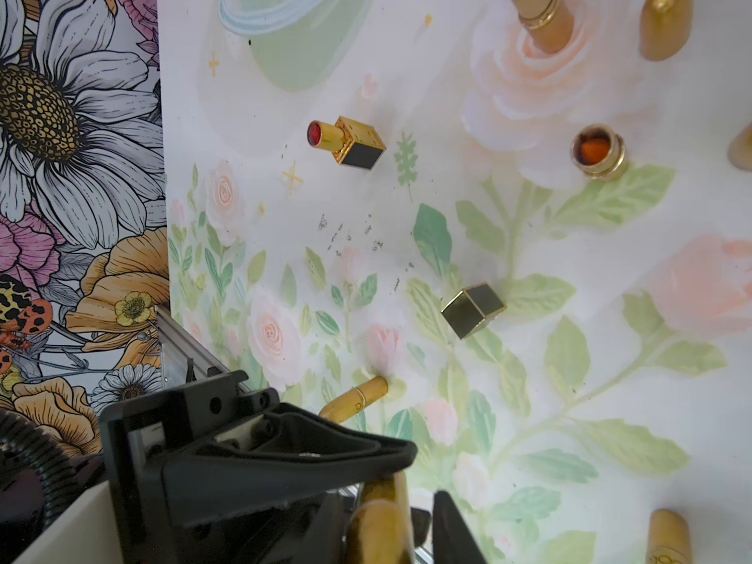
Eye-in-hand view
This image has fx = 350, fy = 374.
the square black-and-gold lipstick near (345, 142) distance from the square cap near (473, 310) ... 15.0 centimetres.
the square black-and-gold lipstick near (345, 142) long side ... 5.9 centimetres.
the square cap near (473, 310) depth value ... 21.7 centimetres.
